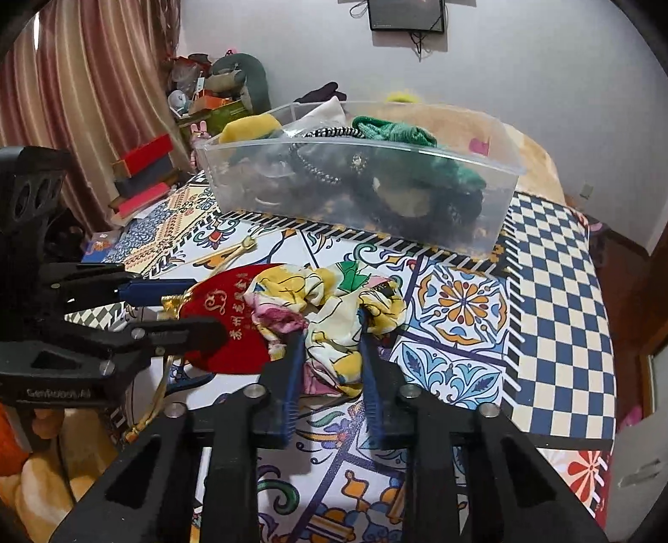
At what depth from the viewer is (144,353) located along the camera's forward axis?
92 mm

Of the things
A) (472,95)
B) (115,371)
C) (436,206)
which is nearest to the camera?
(115,371)

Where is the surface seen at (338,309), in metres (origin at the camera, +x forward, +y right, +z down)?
(0.127, 0.002, 0.018)

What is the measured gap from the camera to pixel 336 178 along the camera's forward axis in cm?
17.2

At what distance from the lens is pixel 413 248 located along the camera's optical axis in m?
0.18

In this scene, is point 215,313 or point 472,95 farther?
point 472,95

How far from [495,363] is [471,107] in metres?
1.54

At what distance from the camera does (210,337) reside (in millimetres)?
126

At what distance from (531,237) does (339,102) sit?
0.25 m

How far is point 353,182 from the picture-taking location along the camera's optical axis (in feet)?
0.55

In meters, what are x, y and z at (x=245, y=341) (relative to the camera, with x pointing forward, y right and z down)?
(0.131, -0.047, 0.037)

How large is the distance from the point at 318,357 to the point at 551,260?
0.19 m

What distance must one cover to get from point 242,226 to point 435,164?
17.0cm

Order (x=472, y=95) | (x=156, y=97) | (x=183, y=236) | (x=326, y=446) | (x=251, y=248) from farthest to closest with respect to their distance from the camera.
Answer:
(x=156, y=97)
(x=472, y=95)
(x=183, y=236)
(x=251, y=248)
(x=326, y=446)

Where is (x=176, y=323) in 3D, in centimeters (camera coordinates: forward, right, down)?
(11.1, -7.7, 2.5)

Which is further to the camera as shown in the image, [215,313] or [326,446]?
[215,313]

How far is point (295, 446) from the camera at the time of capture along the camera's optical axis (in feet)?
0.32

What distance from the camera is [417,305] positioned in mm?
147

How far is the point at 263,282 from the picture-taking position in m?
0.14

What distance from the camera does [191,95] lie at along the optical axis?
1349mm

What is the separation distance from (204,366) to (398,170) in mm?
161

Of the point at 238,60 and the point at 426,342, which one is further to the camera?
the point at 238,60

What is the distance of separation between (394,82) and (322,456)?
1.64 m
